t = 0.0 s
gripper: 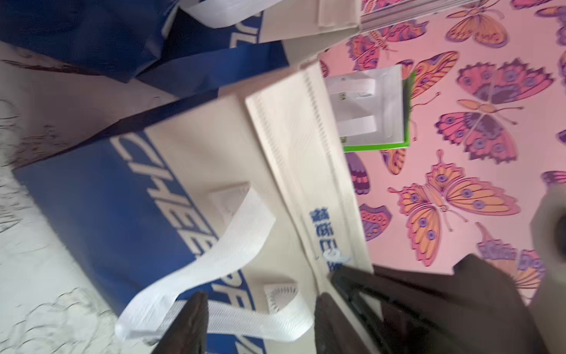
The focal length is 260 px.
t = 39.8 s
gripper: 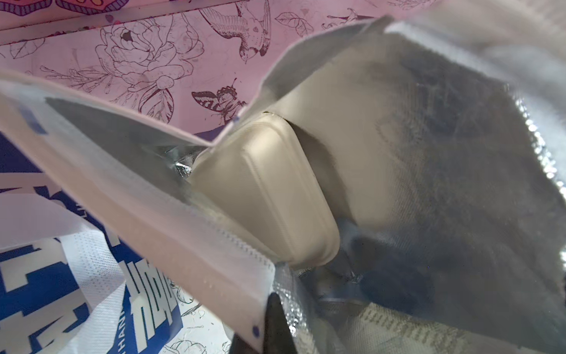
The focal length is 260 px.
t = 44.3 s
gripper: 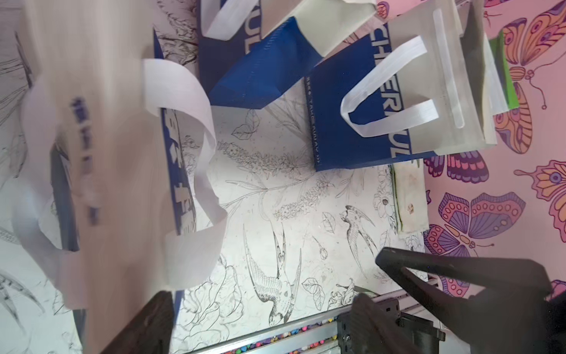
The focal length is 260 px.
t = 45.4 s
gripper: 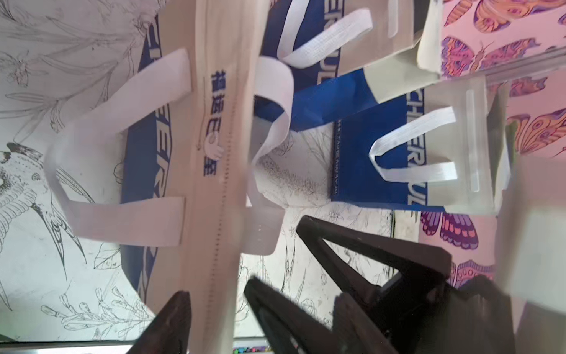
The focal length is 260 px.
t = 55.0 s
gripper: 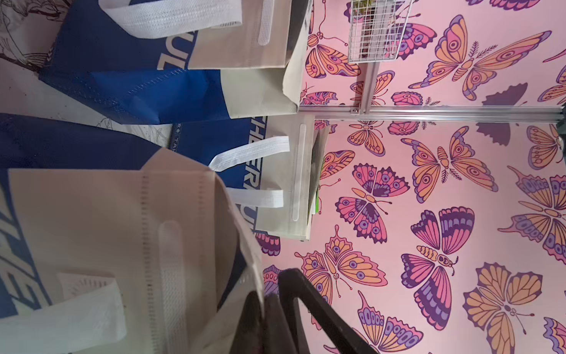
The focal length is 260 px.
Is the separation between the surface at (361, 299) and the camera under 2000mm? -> Yes
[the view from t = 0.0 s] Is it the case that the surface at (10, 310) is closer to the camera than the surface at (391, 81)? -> Yes
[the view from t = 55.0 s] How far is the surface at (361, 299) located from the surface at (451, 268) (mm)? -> About 248mm
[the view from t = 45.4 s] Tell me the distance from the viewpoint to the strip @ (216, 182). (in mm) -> About 132mm
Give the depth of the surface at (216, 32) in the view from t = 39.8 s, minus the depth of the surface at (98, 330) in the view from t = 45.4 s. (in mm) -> 73mm
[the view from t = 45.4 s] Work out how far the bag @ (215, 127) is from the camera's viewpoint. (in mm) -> About 135mm
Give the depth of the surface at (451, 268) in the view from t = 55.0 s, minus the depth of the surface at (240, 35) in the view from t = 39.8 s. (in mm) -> 358mm
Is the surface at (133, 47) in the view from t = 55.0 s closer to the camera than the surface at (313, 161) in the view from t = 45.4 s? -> Yes
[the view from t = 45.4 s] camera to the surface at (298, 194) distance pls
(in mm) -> About 516mm
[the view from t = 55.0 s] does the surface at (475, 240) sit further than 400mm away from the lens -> Yes
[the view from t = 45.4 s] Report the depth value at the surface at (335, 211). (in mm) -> About 591mm
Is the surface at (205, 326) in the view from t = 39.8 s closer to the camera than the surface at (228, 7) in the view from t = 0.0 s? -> No
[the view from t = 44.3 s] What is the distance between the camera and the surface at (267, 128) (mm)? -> About 477mm
